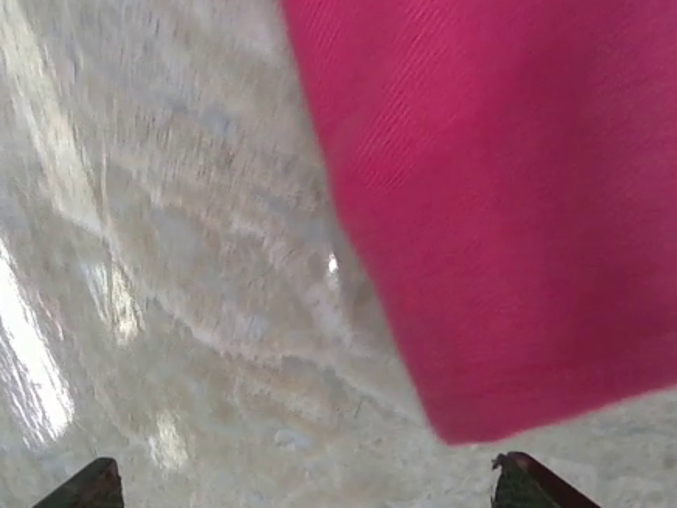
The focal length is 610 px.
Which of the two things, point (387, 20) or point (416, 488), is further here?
point (416, 488)

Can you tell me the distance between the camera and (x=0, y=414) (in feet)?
0.547

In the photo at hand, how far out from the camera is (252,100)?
16.2 centimetres

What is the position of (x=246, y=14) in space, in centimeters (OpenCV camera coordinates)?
(-2.4, -6.2, 15.7)

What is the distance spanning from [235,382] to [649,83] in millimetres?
138

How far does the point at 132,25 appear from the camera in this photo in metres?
0.153

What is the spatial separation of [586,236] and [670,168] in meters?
0.029

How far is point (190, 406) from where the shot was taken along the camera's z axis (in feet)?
0.577

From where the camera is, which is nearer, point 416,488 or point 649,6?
point 649,6

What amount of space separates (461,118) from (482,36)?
0.064ft

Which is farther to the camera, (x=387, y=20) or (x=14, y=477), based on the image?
(x=14, y=477)

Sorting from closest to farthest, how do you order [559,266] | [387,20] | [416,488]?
1. [387,20]
2. [559,266]
3. [416,488]

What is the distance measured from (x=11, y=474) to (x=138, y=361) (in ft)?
0.169

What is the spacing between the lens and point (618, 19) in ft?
0.515

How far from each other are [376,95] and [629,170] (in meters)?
0.071

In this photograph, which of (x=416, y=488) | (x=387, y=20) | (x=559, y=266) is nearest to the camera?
(x=387, y=20)

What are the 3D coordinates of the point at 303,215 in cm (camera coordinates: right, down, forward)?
(-1.0, -1.1, 17.0)

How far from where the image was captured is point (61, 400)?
16.9 centimetres

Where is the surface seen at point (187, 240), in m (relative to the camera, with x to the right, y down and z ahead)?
(-0.042, -0.004, 0.166)

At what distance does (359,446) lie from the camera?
0.188m

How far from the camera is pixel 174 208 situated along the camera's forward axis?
6.45 inches

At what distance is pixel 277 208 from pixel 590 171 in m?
0.083

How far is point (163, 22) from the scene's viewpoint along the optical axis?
0.506 feet
